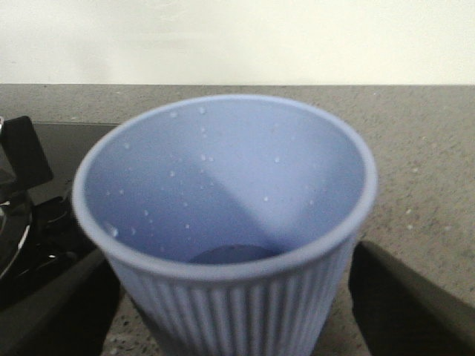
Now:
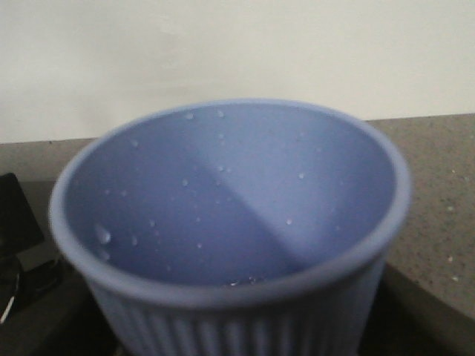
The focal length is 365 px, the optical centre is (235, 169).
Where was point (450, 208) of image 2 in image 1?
[415, 169]
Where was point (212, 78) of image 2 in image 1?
[209, 34]
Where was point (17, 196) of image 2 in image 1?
[29, 137]
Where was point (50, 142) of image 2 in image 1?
[45, 86]
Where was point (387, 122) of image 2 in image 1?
[370, 87]
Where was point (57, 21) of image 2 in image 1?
out of view
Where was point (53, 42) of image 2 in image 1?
out of view
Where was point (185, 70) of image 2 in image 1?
[183, 23]
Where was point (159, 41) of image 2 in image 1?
out of view
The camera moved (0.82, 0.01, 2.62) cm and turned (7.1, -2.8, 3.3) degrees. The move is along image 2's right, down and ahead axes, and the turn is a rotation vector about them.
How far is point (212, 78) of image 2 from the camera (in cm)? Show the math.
In image 1: (209, 34)
Lens distortion: small
With the camera's turn undone = (209, 34) rotated by (-7.1, 2.8, -3.3) degrees = (221, 85)
Parallax in x = 221 - 212 = 9 px, too small to triangulate
Depth: about 36.1 cm
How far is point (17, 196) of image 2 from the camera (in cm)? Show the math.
In image 1: (29, 137)
Lens distortion: small
With the camera's turn undone = (29, 137) rotated by (-7.1, 2.8, -3.3) degrees = (52, 194)
Parallax in x = 52 - 17 = 35 px
Pixels from centre = 52 - 235 = -183 px
Depth = (focal length * move right - pixels from centre * move ahead) / parallax = (365 * 0.82 - (-183) * 2.62) / 35 = (299.3 - (-479.46)) / 35 = 778.76 / 35 = 22.3 cm
